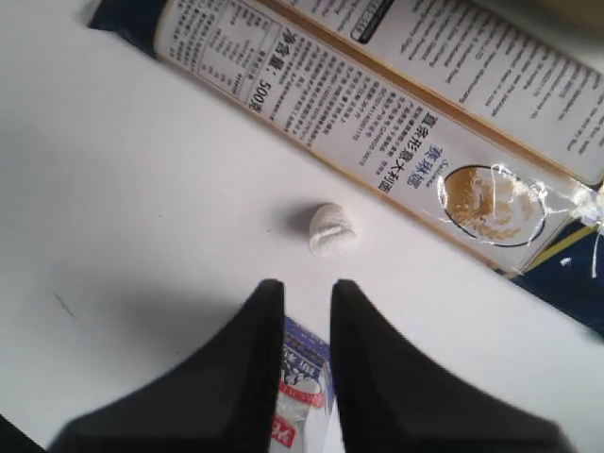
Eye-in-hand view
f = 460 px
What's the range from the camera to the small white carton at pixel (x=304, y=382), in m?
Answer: about 0.190 metres
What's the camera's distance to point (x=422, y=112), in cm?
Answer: about 19.8 centimetres
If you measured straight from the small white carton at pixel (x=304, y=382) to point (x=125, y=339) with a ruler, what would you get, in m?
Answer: about 0.119 metres
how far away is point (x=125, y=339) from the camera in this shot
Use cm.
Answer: about 25.8 centimetres
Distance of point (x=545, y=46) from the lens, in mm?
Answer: about 199 millimetres
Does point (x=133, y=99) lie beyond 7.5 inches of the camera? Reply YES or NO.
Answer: YES
